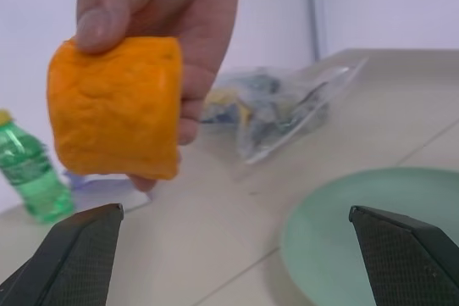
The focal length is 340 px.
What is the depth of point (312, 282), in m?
0.253
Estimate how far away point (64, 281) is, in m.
0.065
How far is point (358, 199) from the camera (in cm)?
32.6
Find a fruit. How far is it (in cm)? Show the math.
Pixel: (118, 106)
Edges: (48, 104), (179, 109)
Size in the image = sqrt((179 - 48)^2 + (109 - 104)^2) = 131 px
Actual size ≈ 4.7 cm
Distance = focal length * actual size / size in the image = 340 * 4.7 / 131 = 12.2 cm
